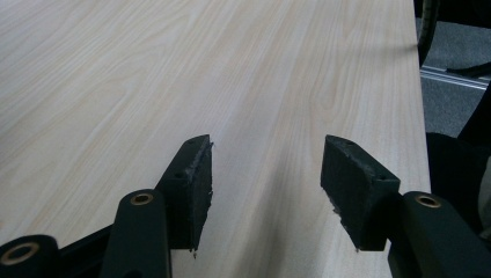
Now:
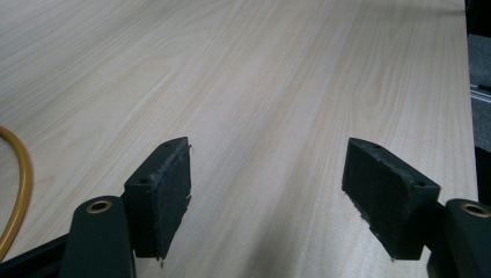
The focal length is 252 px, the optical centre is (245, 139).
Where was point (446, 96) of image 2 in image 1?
[399, 93]
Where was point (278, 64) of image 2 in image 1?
[235, 75]
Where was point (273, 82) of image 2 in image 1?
[231, 95]
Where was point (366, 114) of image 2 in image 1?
[323, 118]
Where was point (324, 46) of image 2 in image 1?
[280, 53]
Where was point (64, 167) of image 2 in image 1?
[14, 208]
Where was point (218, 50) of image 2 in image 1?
[174, 66]
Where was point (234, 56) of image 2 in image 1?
[191, 71]
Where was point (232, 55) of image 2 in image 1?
[188, 70]
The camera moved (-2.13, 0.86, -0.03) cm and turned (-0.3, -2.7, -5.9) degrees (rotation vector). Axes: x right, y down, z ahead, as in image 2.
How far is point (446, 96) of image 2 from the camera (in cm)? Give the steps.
In image 1: (399, 93)
Lens distortion: small
Without the rotation = (399, 93) rotated by (0.3, 2.7, 5.9) degrees = (420, 107)
Shift in x = 420 - 446 = -26 px
Pixels from centre = 420 - 245 = 175 px
Depth = (focal length · move right - pixels from centre · move ahead) / shift = (252 · (-2.13) - 175 · (-0.03)) / (-26) = (-536.76 - (-5.25)) / (-26) = -531.51 / (-26) = 20.4 cm
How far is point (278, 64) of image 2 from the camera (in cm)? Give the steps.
In image 1: (235, 75)
Lens distortion: small
Without the rotation = (235, 75) rotated by (0.3, 2.7, 5.9) degrees = (254, 74)
Shift in x = 254 - 278 = -24 px
Pixels from centre = 254 - 245 = 9 px
Depth = (focal length · move right - pixels from centre · move ahead) / shift = (252 · (-2.13) - 9 · (-0.03)) / (-24) = (-536.76 - (-0.27)) / (-24) = -536.49 / (-24) = 22.4 cm
